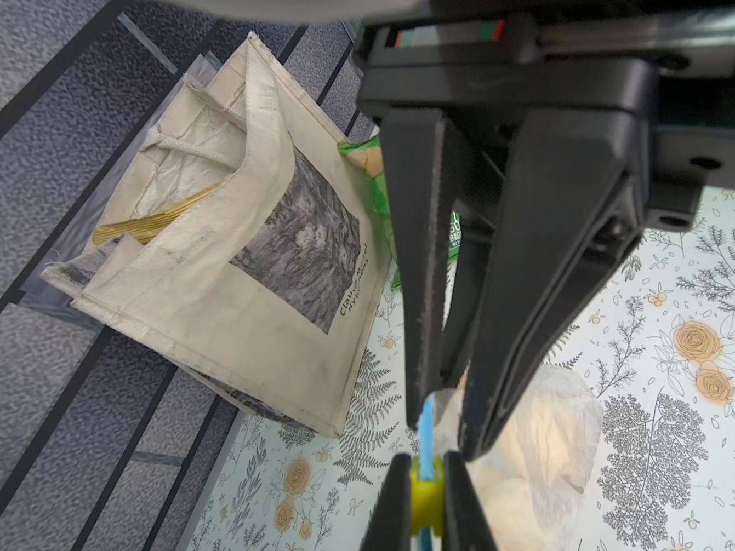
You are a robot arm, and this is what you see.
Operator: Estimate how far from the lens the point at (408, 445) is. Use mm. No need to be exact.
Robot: 442 millimetres
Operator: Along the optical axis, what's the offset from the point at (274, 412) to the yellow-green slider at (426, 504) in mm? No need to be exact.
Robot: -452 millimetres
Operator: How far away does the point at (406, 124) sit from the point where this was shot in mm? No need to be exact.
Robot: 98 millimetres
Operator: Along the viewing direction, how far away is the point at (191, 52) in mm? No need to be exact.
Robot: 526 millimetres
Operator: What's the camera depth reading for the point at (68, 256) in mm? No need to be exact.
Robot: 454 millimetres
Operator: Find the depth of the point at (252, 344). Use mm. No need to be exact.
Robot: 404 millimetres
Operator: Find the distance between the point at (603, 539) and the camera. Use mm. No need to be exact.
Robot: 311 millimetres
